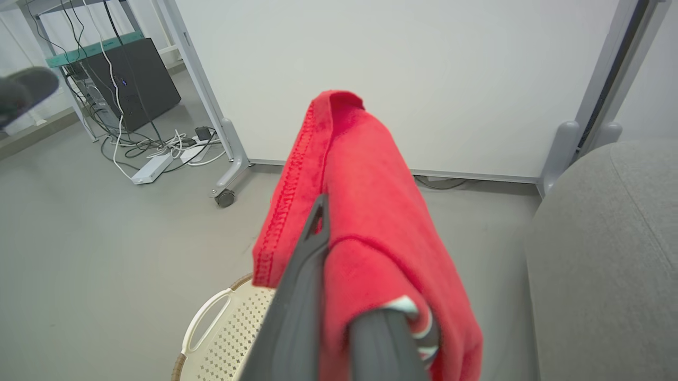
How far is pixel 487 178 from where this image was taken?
27.62 inches

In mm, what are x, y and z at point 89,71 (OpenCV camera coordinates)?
(-1377, -659, 1378)

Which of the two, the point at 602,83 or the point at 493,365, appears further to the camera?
the point at 602,83

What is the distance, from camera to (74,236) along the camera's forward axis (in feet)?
2.978

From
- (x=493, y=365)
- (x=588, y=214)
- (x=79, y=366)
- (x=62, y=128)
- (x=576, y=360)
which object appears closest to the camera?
(x=576, y=360)

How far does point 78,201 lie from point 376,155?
1521mm

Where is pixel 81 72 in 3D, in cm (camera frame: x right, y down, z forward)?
(-146.0, -66.8, 141.0)

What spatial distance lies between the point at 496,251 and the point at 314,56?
25.43 inches

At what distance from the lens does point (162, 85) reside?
193.7 cm

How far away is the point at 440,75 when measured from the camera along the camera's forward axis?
576 millimetres

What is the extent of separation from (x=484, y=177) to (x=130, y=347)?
968mm

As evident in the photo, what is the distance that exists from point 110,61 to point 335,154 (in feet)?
6.766

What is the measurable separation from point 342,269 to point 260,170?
3.322ft

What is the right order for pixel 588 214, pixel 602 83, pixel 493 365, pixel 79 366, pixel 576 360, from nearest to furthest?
pixel 576 360 → pixel 588 214 → pixel 493 365 → pixel 602 83 → pixel 79 366

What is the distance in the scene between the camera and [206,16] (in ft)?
2.161

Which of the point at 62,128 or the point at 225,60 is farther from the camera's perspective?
the point at 62,128

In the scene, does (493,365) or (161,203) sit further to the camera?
(161,203)

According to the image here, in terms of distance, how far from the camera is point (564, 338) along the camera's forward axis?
27.8 cm

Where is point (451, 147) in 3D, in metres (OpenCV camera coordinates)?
(0.304, -0.108, 0.680)

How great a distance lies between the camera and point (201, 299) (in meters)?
0.629

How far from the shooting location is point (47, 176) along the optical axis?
1360 millimetres

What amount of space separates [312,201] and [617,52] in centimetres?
68.9

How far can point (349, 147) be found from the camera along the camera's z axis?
0.100m
